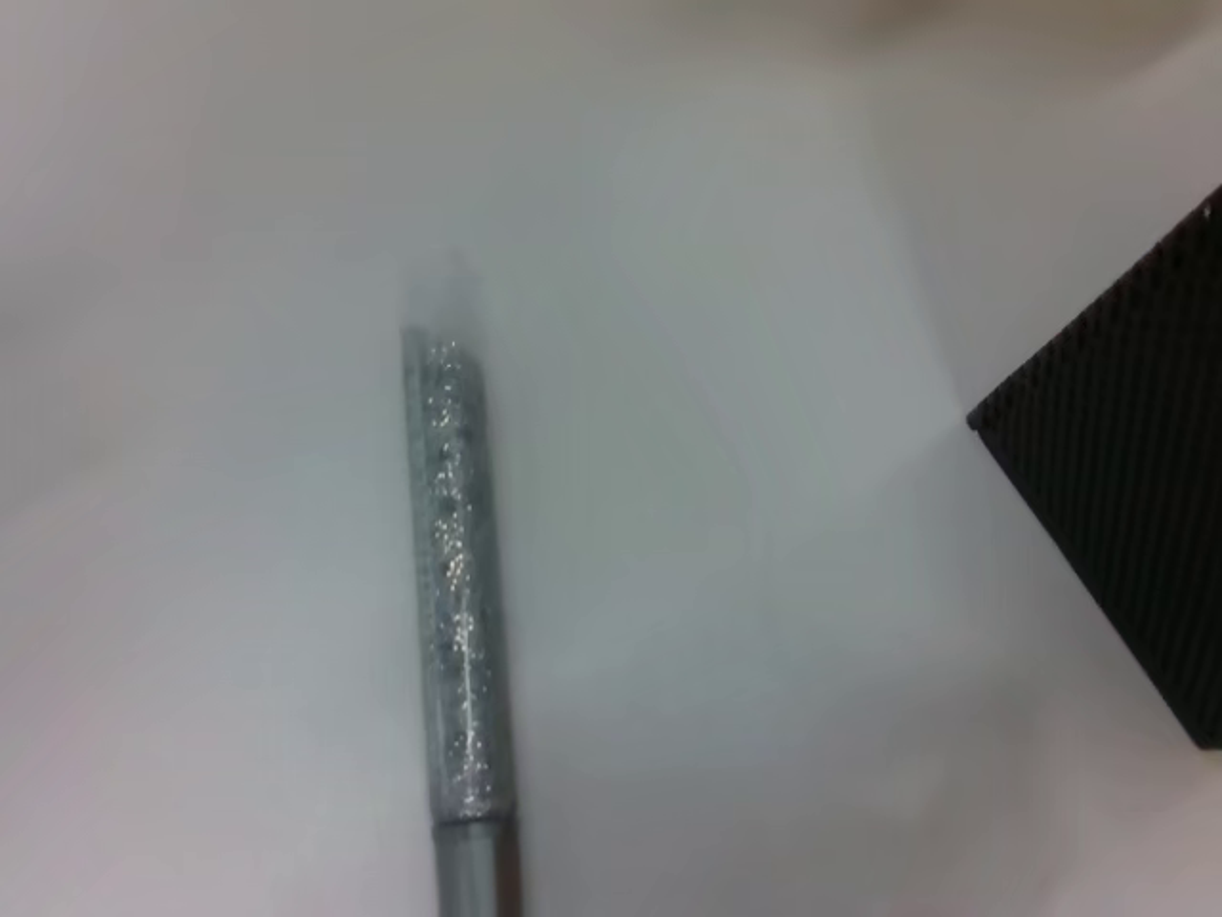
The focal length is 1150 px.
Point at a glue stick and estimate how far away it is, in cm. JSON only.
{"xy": [459, 610], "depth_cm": 19.4}
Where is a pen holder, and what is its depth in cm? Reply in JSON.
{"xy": [1127, 518], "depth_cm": 18.5}
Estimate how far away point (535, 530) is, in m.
0.208
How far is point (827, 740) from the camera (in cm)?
20.0
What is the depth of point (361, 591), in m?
0.204
